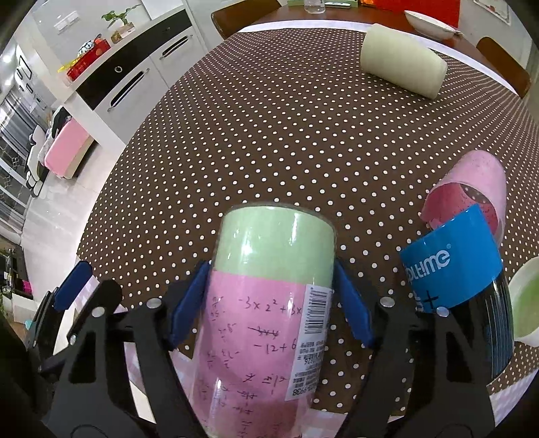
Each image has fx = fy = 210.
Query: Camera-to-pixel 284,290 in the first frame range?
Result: About 80 mm
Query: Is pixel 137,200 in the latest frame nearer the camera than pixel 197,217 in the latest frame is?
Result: No
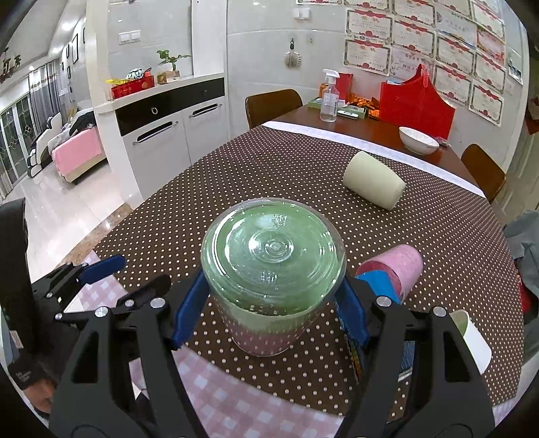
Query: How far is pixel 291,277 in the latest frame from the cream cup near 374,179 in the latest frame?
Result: About 307 mm
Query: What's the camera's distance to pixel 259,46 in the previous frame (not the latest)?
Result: About 325 mm
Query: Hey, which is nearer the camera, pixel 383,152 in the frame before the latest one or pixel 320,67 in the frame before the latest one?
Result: Pixel 383,152 in the frame before the latest one
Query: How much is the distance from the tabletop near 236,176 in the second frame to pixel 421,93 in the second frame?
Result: About 961 mm
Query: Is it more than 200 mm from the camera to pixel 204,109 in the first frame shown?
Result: Yes
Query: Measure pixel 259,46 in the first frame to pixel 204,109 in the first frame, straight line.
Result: About 216 mm
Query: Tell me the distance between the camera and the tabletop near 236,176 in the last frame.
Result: About 426 mm
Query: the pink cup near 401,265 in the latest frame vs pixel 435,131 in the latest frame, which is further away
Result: Pixel 435,131 in the latest frame
